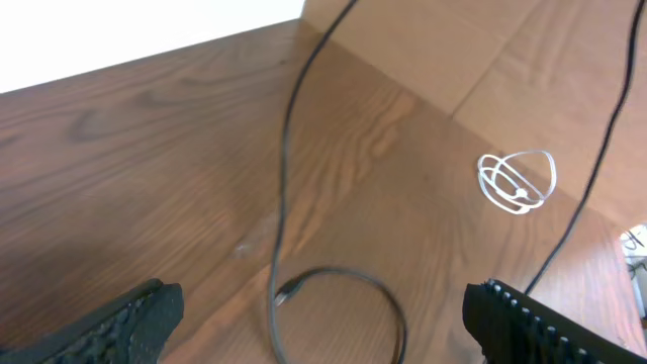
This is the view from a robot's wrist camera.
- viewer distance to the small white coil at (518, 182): 626mm.
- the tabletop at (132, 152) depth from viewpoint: 359mm.
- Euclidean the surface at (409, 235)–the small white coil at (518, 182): 333mm.
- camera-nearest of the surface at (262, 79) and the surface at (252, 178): The surface at (252, 178).
